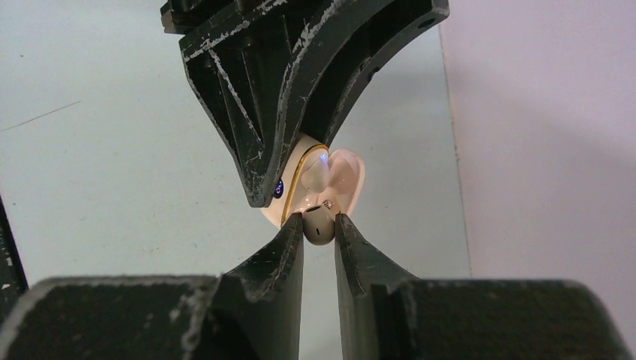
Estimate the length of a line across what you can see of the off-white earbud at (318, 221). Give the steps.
Real size ≈ 1.7 cm
Edges: (318, 205), (320, 244)
Apparent size = √((320 - 318)² + (244 - 205)²) = 39 px
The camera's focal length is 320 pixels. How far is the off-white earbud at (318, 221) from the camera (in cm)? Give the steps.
Depth = focal length × real size / apparent size = 320 × 1.7 / 39 = 13.9 cm
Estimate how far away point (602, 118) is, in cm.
51.3
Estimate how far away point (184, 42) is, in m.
0.142
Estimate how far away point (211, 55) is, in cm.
13.6
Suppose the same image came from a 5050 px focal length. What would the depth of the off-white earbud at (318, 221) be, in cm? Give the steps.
Depth = focal length × real size / apparent size = 5050 × 1.7 / 39 = 220.1 cm
